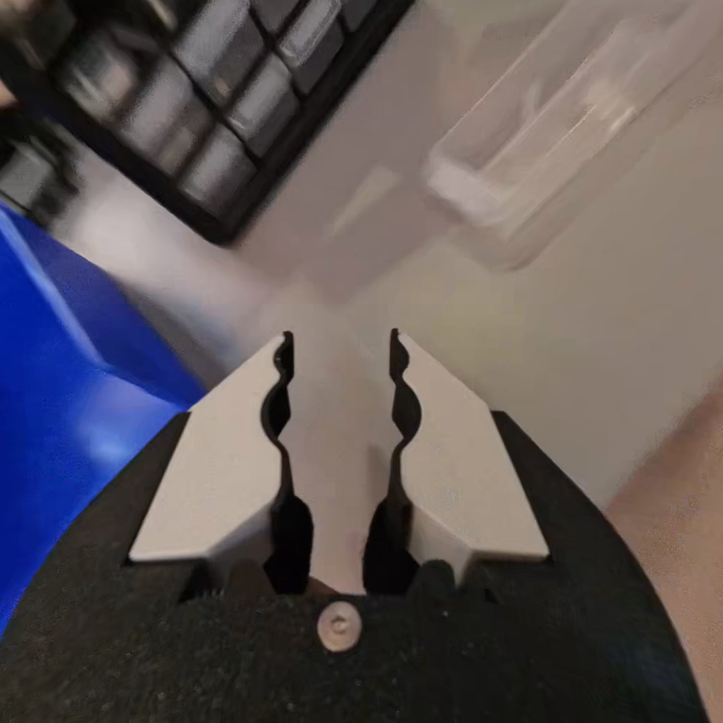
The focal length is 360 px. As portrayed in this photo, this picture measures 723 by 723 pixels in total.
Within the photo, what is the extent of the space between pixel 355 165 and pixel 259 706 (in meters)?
0.303

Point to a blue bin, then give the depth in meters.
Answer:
(7, 409), 0.353 meters

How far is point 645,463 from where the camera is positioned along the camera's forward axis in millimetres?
163

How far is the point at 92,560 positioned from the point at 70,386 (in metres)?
0.351

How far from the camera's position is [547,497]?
0.240 ft

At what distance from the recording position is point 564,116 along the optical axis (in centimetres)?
22.4

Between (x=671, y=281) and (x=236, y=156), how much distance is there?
27.8 cm

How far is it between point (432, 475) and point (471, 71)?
0.969 ft

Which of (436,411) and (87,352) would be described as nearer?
(436,411)

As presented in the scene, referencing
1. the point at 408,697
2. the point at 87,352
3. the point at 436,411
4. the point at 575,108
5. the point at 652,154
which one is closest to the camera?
the point at 408,697

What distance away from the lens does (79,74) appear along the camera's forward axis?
19.4cm

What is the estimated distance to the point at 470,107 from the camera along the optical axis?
253 millimetres

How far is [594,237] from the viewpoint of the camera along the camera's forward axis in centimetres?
19.8

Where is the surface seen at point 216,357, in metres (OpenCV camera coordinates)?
(-0.111, -0.002, 0.273)

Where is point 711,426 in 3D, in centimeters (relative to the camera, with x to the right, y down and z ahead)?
(14.7, 2.8, 15.9)

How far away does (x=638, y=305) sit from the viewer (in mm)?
181

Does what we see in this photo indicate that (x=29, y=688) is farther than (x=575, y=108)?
No

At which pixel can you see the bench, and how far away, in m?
(429, 297), 0.223 m

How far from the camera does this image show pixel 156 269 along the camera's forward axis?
336 millimetres
